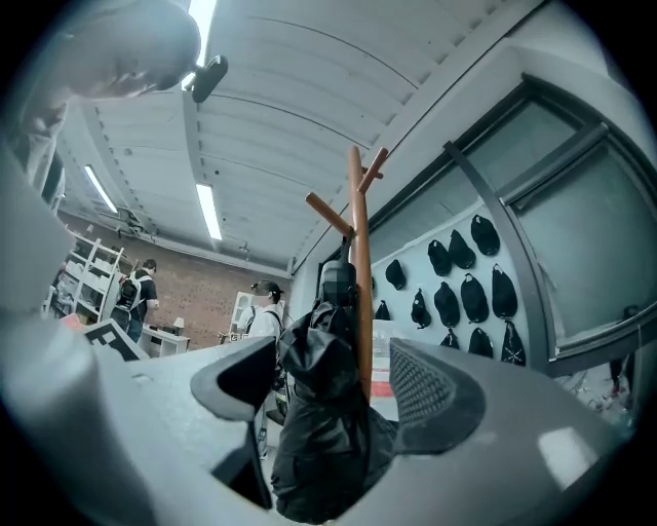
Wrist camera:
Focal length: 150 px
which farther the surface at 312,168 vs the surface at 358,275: the surface at 312,168
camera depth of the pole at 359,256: 22 centimetres
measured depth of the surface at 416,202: 131 centimetres
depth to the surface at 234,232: 271 centimetres
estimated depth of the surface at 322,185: 177 centimetres
